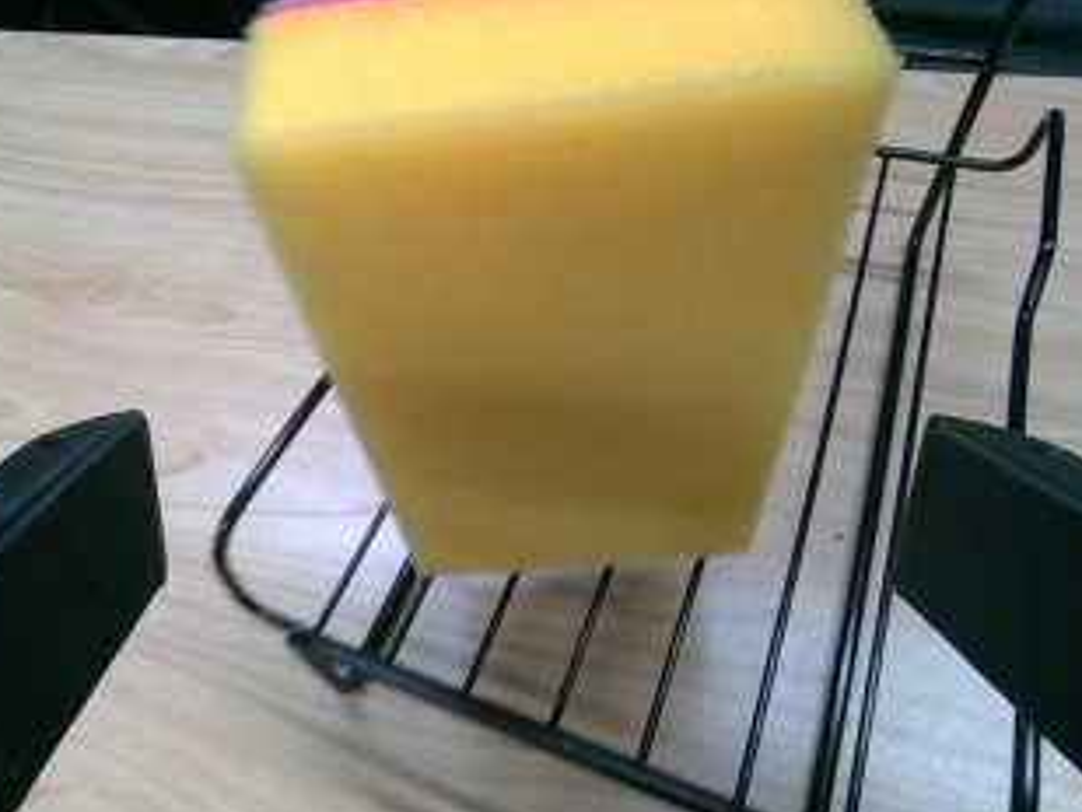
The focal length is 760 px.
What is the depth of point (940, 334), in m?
0.223
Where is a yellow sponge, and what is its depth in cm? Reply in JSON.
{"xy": [565, 271], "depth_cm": 9.2}
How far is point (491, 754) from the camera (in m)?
0.175
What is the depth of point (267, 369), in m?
0.258
